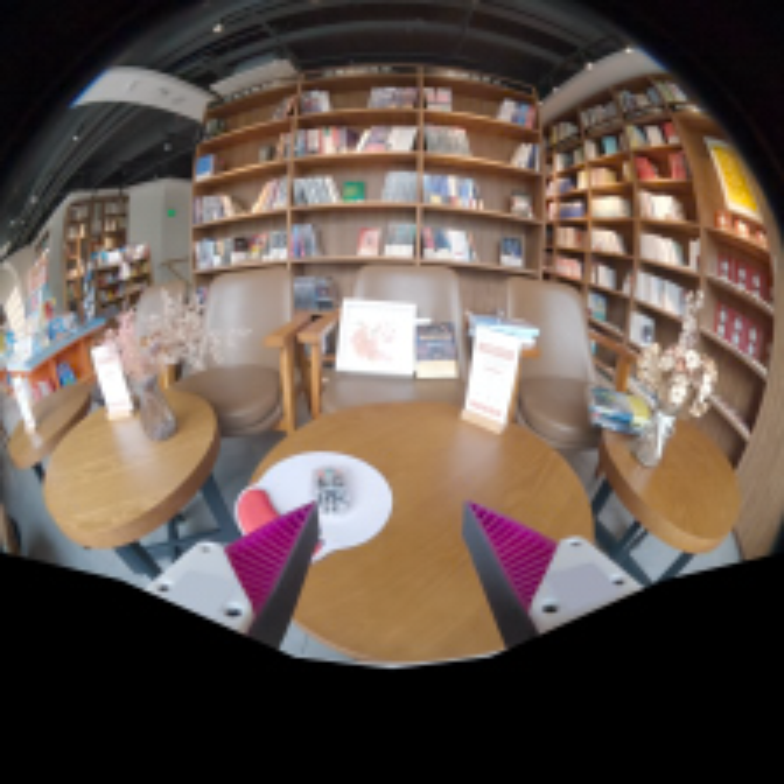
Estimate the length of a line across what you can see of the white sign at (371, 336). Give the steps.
Real span ≈ 28.8 cm
Endpoints: (341, 336), (414, 336)
Span in the image = 414 - 341 = 73 px
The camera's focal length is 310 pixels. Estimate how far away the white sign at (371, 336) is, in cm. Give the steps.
Distance = focal length × real span / span in the image = 310 × 28.8 / 73 = 122.3 cm
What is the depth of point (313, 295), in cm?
206.9
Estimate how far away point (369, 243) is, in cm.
210.5
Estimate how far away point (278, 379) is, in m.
1.12
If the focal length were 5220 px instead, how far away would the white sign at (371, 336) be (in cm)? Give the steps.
Distance = focal length × real span / span in the image = 5220 × 28.8 / 73 = 2059.4 cm
